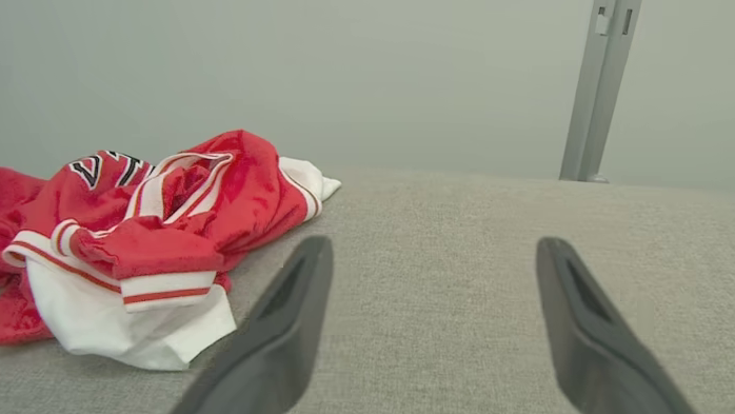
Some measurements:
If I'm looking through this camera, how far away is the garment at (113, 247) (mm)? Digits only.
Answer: 270
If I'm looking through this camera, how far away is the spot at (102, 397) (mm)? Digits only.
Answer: 263
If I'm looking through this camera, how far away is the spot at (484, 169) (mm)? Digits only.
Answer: 836
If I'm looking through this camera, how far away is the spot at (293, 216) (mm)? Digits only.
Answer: 386
